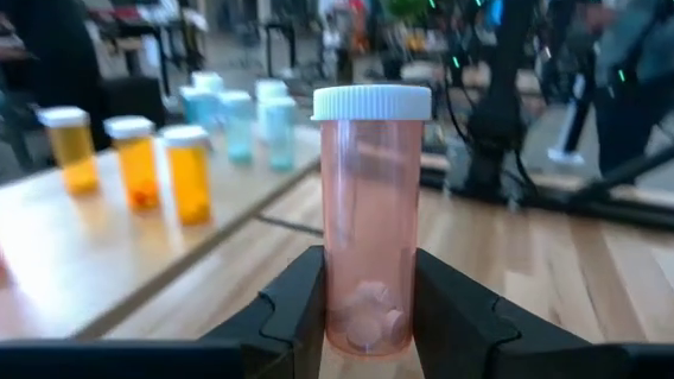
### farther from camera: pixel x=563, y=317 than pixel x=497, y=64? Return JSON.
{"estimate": false}

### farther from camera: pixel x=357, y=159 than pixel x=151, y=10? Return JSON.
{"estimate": false}

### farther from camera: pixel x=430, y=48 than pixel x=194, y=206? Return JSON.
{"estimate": true}

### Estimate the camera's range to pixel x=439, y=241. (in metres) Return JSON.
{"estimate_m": 0.527}

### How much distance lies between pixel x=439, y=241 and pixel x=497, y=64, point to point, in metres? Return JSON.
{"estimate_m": 0.300}

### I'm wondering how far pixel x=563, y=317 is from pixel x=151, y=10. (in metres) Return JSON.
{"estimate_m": 4.423}

